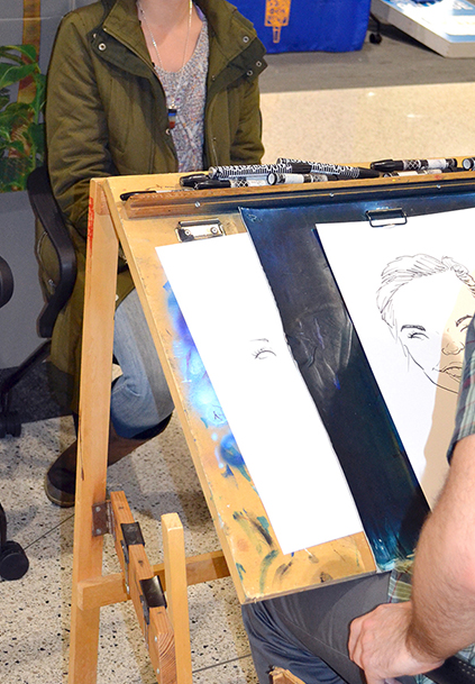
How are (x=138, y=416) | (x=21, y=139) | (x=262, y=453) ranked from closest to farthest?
(x=262, y=453) → (x=138, y=416) → (x=21, y=139)

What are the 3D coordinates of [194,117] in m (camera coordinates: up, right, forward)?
(0.52, -0.10, 2.21)

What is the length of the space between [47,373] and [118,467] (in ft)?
1.20

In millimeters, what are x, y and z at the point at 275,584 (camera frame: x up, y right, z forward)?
(-300, 47, 1189)

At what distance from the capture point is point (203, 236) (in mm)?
1401

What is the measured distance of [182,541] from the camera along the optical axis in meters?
1.22

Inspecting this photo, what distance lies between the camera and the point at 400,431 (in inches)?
53.9

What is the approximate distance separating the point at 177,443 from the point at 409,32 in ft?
16.0

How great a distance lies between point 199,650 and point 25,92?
4.55 ft

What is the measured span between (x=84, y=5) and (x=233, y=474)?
61.0 inches

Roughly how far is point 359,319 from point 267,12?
4706 mm

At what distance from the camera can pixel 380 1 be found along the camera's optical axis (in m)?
6.79

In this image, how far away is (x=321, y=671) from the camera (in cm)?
140

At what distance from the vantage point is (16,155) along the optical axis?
245 cm

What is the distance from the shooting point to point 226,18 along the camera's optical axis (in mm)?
2184

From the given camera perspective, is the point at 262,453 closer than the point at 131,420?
Yes

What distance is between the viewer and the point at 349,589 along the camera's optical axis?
1.27 m

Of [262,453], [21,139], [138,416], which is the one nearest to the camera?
[262,453]

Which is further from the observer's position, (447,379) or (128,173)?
(128,173)

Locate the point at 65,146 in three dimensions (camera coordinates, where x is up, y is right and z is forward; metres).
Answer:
(0.42, -0.37, 2.08)

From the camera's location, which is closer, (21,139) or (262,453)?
(262,453)

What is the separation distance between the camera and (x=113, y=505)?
155 centimetres

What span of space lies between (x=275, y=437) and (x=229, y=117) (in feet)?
3.72
